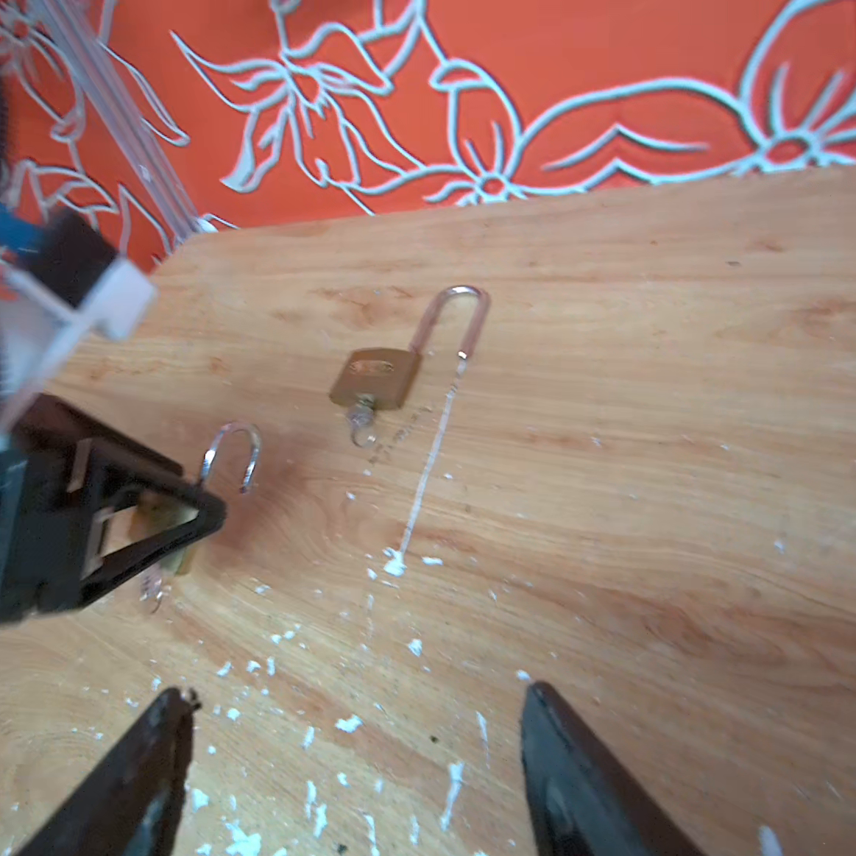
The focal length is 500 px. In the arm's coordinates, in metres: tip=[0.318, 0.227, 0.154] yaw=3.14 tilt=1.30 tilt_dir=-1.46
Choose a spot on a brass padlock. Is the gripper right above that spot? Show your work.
Brass padlock: pixel (375, 378)
Where the gripper would land: (494, 842)
Gap right in the image ≈ -0.028 m
Gap up in the image ≈ 0.250 m
Image right, in the arm's axes = (cos(yaw), sin(yaw)) = (cos(3.14), sin(3.14)) = (-1.000, 0.002)
Image up, in the arm's axes = (-sin(yaw), cos(yaw)) = (-0.002, -1.000)
Move = gap right · image right + gap up · image up = -0.028 · (-1.000, 0.002) + 0.250 · (-0.002, -1.000) = (0.028, -0.250) m
New position = tip + move = (0.318, 0.227) + (0.028, -0.250) = (0.346, -0.023) m
Length of the move = √(0.028² + (-0.250)²) = 0.252 m
Lined up (within 0.02 m)? 0.252 ≥ 0.02, so no
